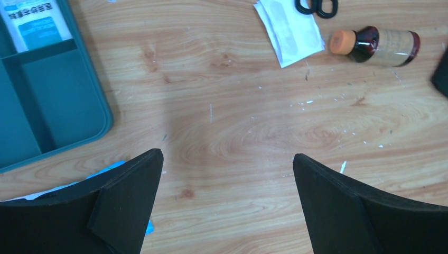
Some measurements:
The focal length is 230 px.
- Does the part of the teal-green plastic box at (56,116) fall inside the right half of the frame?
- No.
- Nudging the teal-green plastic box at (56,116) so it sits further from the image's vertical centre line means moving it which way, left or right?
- Left.
